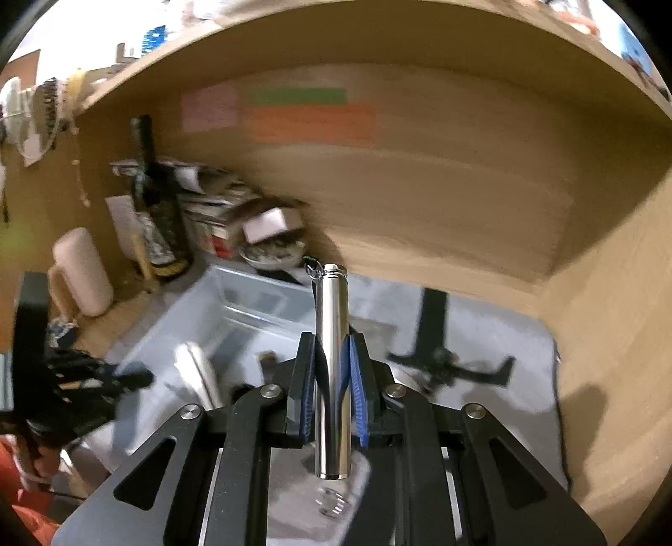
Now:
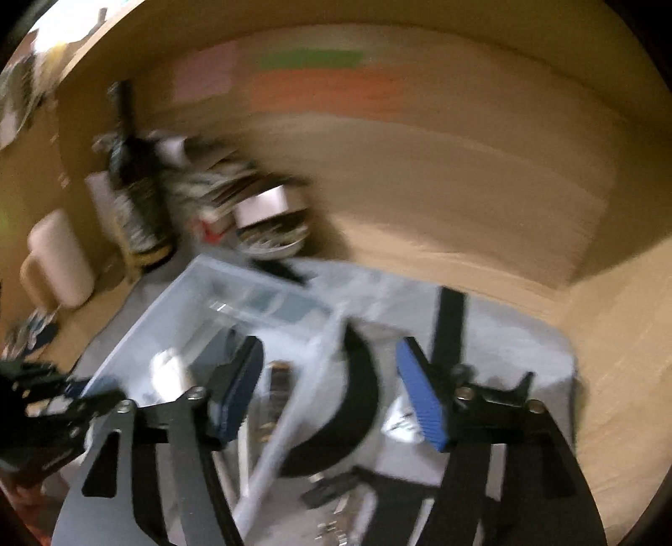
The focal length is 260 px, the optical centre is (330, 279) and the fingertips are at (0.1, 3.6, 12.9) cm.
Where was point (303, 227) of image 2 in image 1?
[301, 243]
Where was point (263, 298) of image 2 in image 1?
[269, 302]
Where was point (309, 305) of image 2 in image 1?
[309, 306]
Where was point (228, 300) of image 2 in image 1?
[239, 304]
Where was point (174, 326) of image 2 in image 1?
[193, 324]
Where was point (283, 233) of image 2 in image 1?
[284, 247]
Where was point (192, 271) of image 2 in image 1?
[208, 278]
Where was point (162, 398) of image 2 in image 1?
[184, 382]
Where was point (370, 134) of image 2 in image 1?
[354, 159]
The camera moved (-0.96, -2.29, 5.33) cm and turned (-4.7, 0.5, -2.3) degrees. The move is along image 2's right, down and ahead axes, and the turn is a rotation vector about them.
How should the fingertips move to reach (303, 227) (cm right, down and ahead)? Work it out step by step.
Match in image 1: (301, 243)
Lens distortion: small
Corrected for the turn = (301, 243) rotated by (4.7, -0.5, 2.3) degrees = (300, 220)
Shift in y = 220 - 227 = -7 px, too small to triangulate
Depth ≈ 34.3 cm
Right of the camera = (x - centre x) * depth / focal length = (303 - 330) * 34.3 / 260 = -3.6 cm
Down from the camera = (y - centre y) * depth / focal length = (227 - 279) * 34.3 / 260 = -6.9 cm
Offset = (right, down, depth) - fingertips = (-3.6, -6.9, 34.3) - (0.1, 3.6, 12.9) = (-3.7, -10.5, 21.4) cm
Is that point where the fingertips would close? no
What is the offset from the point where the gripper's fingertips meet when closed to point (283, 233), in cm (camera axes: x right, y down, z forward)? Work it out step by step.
Match in image 1: (284, 247)
Lens distortion: too large to triangulate
Depth ≈ 33.4 cm
Right of the camera ≈ -6.1 cm
Down from the camera ≈ -6.1 cm
Offset = (right, down, depth) - fingertips = (-6.1, -6.1, 33.4) - (0.1, 3.6, 12.9) = (-6.2, -9.7, 20.5) cm
Is that point where the fingertips would close? no
